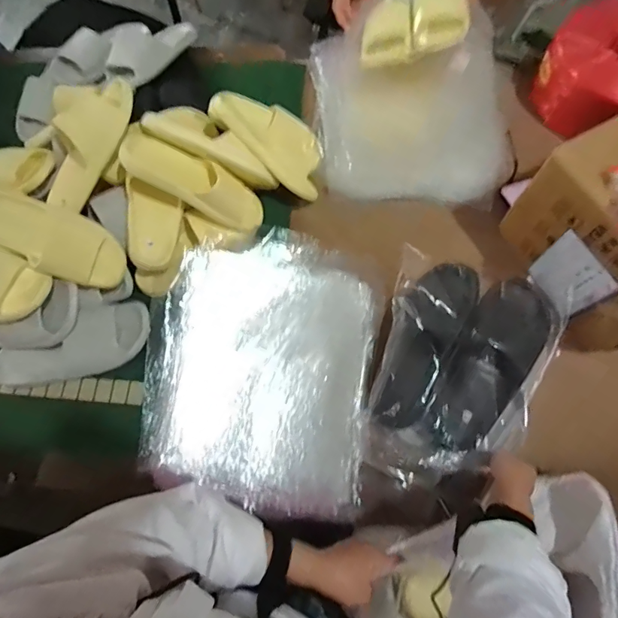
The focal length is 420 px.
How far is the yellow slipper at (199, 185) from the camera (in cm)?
74.8
